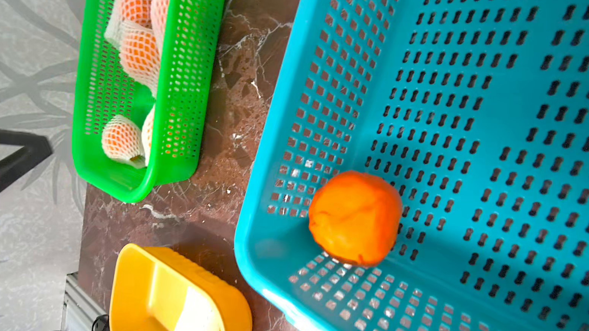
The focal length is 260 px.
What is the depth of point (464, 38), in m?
0.203
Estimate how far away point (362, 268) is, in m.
0.222
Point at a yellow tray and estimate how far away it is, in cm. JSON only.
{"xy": [155, 276], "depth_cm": 43.5}
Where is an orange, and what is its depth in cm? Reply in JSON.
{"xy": [354, 213], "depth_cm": 18.6}
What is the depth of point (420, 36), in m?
0.222
